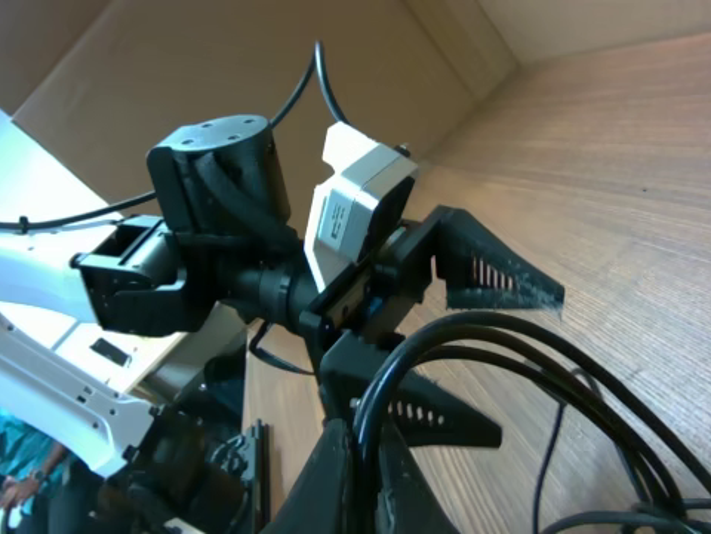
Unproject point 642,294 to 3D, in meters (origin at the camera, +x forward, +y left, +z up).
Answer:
(0.365, -0.222, -0.021)

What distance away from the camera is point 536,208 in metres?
0.553

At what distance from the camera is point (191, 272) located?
0.299 metres

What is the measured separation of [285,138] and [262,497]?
0.645 m

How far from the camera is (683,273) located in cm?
35.1

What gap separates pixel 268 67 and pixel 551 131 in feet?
1.705

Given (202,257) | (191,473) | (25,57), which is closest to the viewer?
(202,257)

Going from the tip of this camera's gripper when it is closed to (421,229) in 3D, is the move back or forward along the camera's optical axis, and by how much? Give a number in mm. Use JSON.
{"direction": "forward", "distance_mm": 183}

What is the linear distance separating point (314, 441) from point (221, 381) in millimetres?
2092

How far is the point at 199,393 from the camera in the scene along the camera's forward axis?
253.9 cm

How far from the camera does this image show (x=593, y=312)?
1.277 ft

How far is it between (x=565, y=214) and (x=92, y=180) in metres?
0.832

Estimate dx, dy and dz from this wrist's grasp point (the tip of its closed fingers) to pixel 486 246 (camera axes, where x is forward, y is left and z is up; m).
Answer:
(0.174, -0.072, 0.046)

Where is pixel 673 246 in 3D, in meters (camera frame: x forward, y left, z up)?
(0.375, -0.253, 0.016)

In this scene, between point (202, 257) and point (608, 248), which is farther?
point (608, 248)

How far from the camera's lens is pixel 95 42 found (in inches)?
33.05

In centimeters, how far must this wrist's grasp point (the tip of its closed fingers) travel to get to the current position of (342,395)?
11.8

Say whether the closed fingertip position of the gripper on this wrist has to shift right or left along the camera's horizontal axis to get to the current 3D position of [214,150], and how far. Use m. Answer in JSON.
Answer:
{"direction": "left", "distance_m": 0.076}

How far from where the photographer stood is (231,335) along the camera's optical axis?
255.5cm

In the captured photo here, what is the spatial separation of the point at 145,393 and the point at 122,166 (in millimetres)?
2014

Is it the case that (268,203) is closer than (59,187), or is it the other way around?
(268,203)

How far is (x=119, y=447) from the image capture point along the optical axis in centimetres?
43.2

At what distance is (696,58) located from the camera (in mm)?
525

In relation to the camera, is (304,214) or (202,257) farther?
(304,214)

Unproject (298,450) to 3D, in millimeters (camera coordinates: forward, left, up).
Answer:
(570, 68, -217)

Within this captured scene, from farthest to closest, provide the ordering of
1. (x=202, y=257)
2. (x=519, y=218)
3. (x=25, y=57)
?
(x=25, y=57) > (x=519, y=218) > (x=202, y=257)

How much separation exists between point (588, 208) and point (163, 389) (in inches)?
101.25
